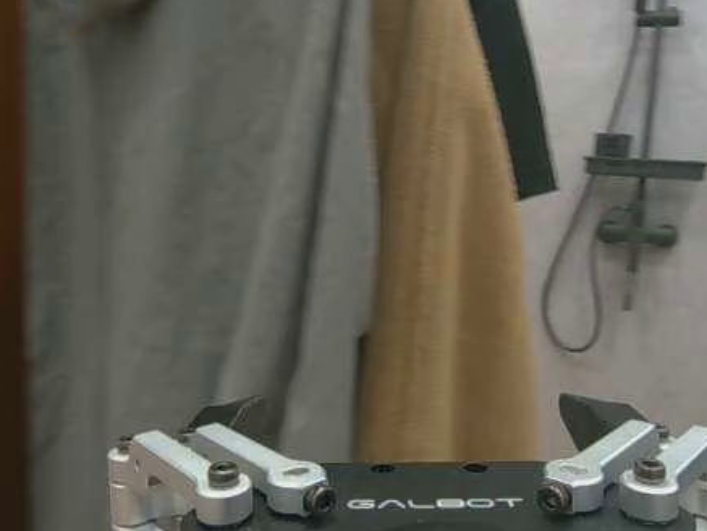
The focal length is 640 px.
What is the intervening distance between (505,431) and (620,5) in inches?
60.01

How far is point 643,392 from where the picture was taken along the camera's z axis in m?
1.639

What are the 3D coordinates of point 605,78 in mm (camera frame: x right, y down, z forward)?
(656, -486, 1617)

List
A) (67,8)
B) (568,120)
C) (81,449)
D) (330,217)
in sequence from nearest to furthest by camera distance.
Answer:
(330,217) < (67,8) < (81,449) < (568,120)

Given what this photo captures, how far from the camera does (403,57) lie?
1.278 ft

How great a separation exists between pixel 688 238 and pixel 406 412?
1456mm

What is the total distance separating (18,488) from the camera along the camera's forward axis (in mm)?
424

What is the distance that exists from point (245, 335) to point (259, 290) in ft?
0.081

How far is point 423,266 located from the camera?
1.234ft

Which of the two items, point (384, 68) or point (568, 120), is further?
point (568, 120)

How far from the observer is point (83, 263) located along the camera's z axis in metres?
0.483

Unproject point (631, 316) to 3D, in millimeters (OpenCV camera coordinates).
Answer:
(732, 134, 1638)

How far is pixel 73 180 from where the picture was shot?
19.11 inches

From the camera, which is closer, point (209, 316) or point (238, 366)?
point (238, 366)

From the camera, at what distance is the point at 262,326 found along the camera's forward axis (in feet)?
1.084

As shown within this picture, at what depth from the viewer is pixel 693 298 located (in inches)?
61.91

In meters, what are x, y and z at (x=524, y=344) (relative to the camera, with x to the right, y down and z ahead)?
(0.115, 0.053, 0.422)

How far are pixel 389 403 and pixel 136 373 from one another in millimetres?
155

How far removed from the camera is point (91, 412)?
480mm

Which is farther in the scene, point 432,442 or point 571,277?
point 571,277

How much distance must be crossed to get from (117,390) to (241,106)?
191 millimetres

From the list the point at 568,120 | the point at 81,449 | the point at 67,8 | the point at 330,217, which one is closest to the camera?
the point at 330,217

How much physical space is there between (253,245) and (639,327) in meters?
1.496
